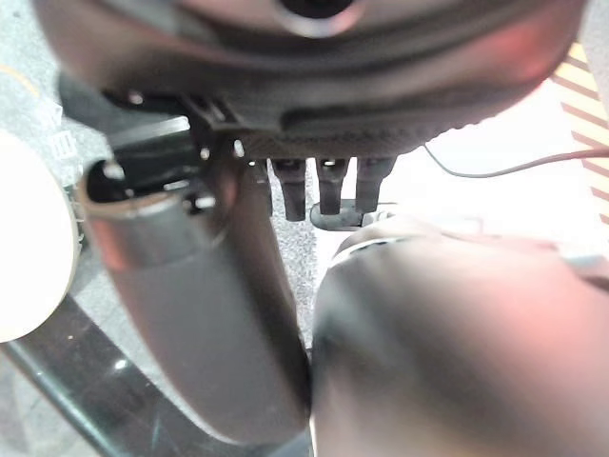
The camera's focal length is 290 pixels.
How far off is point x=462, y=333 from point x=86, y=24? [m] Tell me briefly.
Somewhere around 0.130m.
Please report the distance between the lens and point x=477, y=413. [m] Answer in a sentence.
Point x=477, y=413 sits about 0.090m away.
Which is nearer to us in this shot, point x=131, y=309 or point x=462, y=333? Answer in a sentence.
Point x=131, y=309 is closer.
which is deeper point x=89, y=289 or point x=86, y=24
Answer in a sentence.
Point x=89, y=289 is the farther one.
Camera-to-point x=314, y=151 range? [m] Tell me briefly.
0.070m, roughly.
